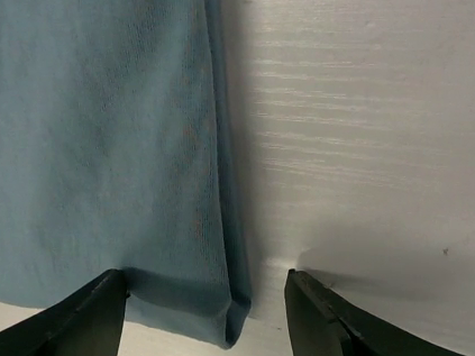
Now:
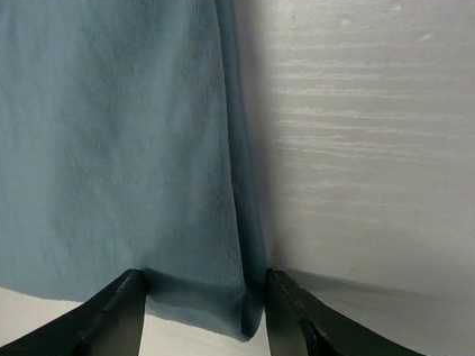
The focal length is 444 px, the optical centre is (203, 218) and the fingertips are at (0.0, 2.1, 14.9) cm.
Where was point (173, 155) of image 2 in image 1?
[163, 175]
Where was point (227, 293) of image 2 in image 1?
[213, 303]
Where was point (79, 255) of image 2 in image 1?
[63, 268]
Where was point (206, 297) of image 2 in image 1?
[190, 306]
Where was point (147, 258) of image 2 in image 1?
[132, 271]
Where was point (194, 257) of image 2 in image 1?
[181, 271]
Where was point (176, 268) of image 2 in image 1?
[162, 281]
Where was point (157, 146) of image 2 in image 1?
[147, 166]
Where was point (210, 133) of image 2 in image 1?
[201, 156]
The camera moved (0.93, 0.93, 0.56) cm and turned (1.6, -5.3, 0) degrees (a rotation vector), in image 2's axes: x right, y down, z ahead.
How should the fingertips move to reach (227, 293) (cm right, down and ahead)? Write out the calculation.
In image 1: (213, 303)
Lens distortion: small
Corrected for the turn = (213, 303) rotated by (-1.6, 5.3, 0) degrees = (254, 317)
Shift in x = 254 - 227 = 27 px
Pixels from centre = 254 - 203 = 51 px
Depth = (focal length · move right - pixels from centre · move ahead) / shift = (444 · 0.93 - 51 · 0.56) / 27 = (412.92 - 28.56) / 27 = 384.36 / 27 = 14.2 cm
Right of the camera = (x - centre x) · depth / focal length = (227 - 203) · 14.2 / 444 = 0.8 cm
Down from the camera = (y - centre y) · depth / focal length = (293 - 218) · 14.2 / 444 = 2.4 cm
Offset = (right, down, depth) - fingertips = (0.8, 2.4, 14.2) - (0.0, 2.1, 14.9) = (0.8, 0.3, -0.7) cm
Is that point where the fingertips would close? yes
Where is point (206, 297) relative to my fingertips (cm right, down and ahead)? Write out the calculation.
In image 1: (190, 306)
Lens distortion: small
Corrected for the turn = (190, 306) rotated by (-1.6, 5.3, 0) degrees = (231, 319)
Shift in x = 231 - 206 = 25 px
Pixels from centre = 231 - 203 = 28 px
Depth = (focal length · move right - pixels from centre · move ahead) / shift = (444 · 0.93 - 28 · 0.56) / 25 = (412.92 - 15.68) / 25 = 397.24 / 25 = 15.9 cm
Right of the camera = (x - centre x) · depth / focal length = (206 - 203) · 15.9 / 444 = 0.1 cm
Down from the camera = (y - centre y) · depth / focal length = (297 - 218) · 15.9 / 444 = 2.8 cm
Offset = (right, down, depth) - fingertips = (0.1, 2.8, 15.9) - (0.0, 2.1, 14.9) = (0.1, 0.7, 1.0) cm
Is that point where the fingertips would close? maybe
